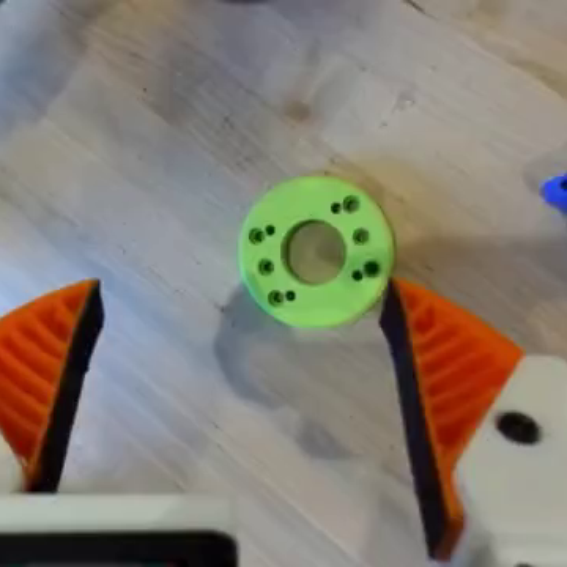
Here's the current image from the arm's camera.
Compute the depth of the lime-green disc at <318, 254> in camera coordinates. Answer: I'd estimate 0.344 meters.
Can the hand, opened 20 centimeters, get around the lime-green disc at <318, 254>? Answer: yes
